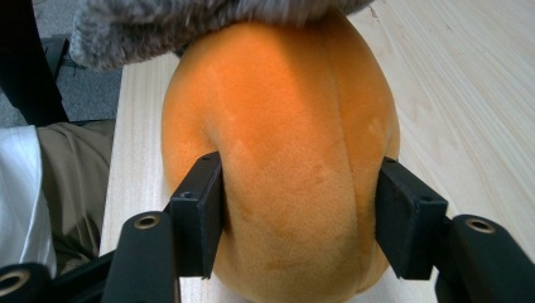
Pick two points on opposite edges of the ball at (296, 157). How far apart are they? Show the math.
True size ~ 8.3 cm
Edges: (163, 157), (396, 157)
Size in pixels = 396 - 163 = 233 px
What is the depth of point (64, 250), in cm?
24.9
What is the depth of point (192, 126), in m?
0.089
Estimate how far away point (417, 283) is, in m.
0.159
